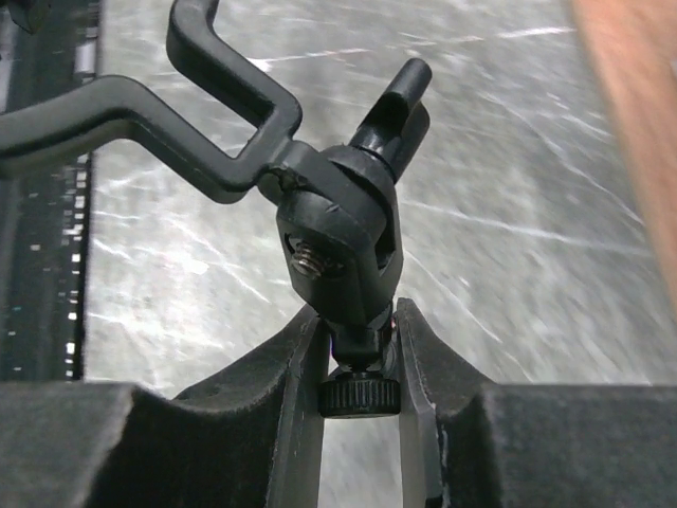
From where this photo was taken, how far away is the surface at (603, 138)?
0.344 m
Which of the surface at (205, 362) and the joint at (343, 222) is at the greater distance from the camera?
the surface at (205, 362)
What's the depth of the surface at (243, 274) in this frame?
0.320 m
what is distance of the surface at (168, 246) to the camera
0.329 m
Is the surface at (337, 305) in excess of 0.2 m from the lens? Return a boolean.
false
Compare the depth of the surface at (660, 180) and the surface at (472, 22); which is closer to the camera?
the surface at (660, 180)
